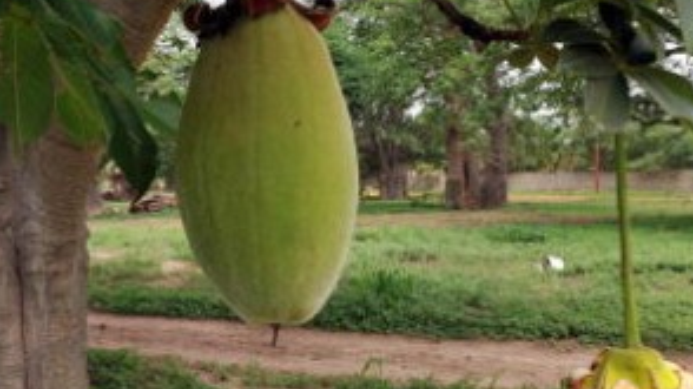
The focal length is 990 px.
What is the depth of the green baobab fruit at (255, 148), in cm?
55.4
